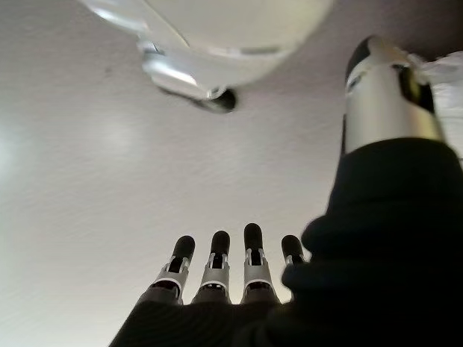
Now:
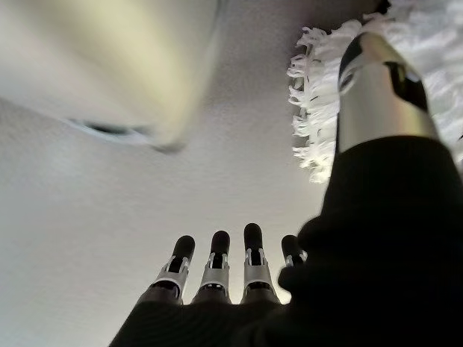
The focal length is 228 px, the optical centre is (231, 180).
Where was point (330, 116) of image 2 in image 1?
hidden
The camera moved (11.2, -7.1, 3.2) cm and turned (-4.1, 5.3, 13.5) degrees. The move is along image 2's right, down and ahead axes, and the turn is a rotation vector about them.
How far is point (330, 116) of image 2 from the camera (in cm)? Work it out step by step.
In image 1: hidden, so can't triangulate
Depth ≈ 53.2 cm
